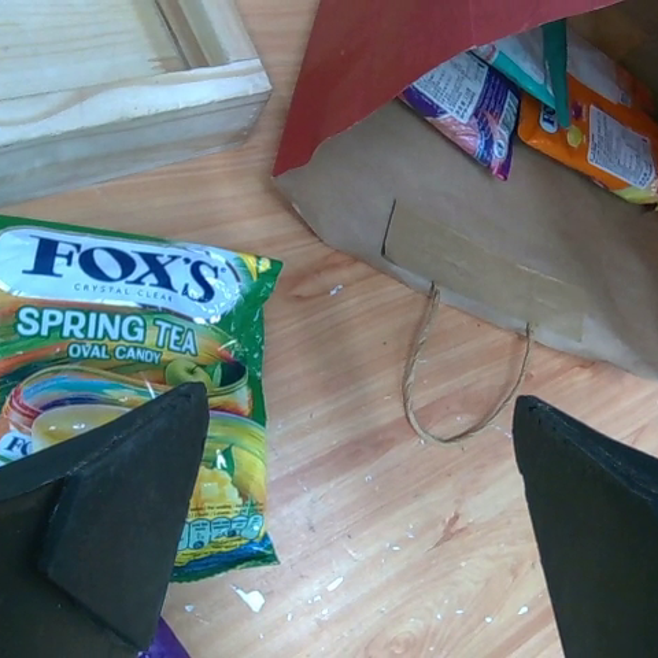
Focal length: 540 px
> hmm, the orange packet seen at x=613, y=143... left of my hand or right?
right
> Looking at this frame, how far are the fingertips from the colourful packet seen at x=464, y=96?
about 25.0 centimetres
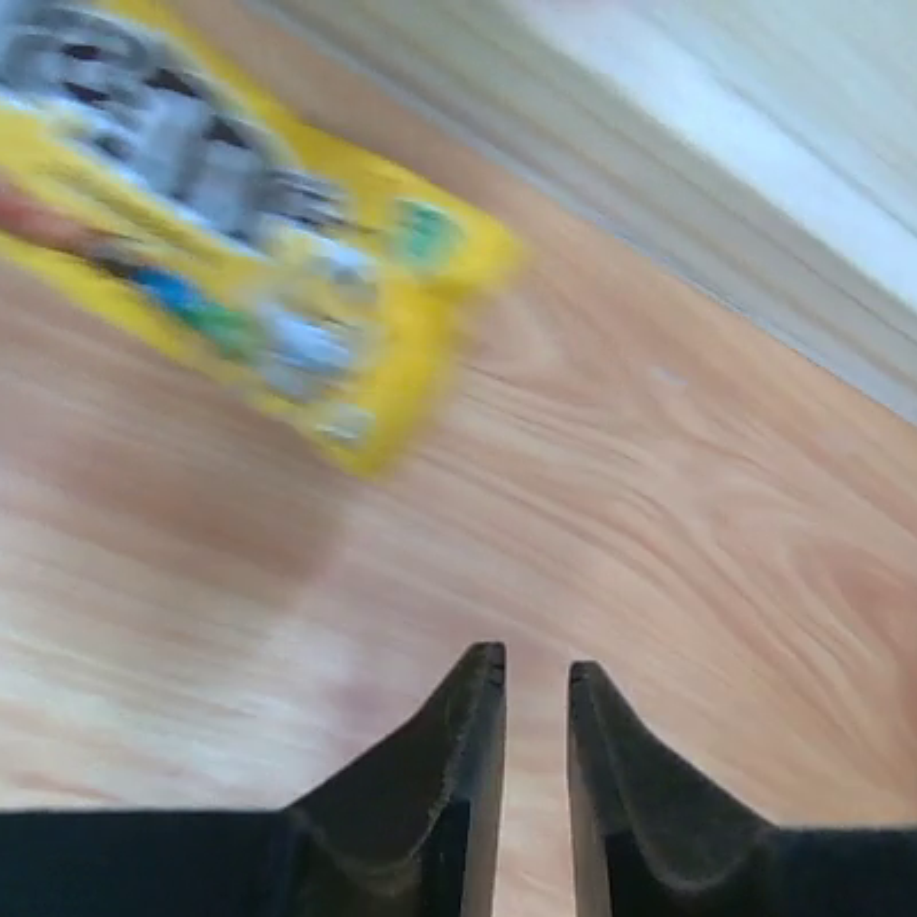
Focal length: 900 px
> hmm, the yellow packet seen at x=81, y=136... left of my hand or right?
left
